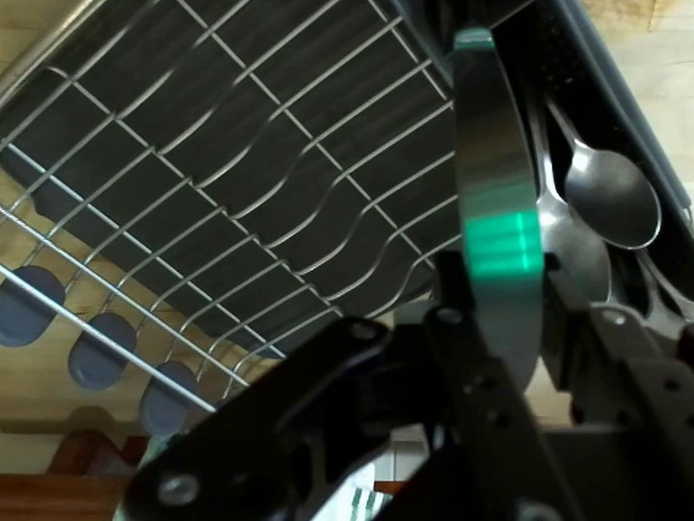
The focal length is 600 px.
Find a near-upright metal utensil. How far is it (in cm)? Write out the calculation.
Position in the image: (611, 195)
Endpoints: (567, 203), (617, 153)
Apparent size = √((617 - 567)² + (203 - 153)²) = 71 px
Real size ≈ 3.1 cm
Depth = focal length × real size / apparent size = 600 × 3.1 / 71 = 26.2 cm
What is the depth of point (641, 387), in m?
0.096
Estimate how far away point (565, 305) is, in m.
0.136
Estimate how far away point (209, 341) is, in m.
0.508
